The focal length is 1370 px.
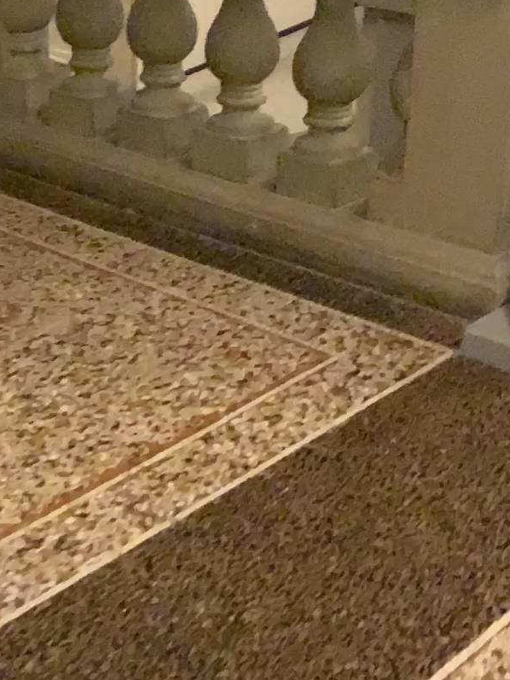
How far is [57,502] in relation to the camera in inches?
91.2

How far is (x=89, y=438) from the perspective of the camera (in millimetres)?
2511

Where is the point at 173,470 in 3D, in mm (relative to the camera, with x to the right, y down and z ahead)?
(-146, 232, 2418)

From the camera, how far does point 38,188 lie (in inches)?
146

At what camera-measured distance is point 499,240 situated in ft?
9.34

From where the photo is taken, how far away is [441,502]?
2.36m

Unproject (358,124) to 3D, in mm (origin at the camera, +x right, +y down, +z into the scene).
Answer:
(230, -481, 3103)

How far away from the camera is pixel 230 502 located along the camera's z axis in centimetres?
233

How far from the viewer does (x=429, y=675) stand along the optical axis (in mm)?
1948

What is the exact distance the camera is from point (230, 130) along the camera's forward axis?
134 inches

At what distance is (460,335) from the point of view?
2842mm
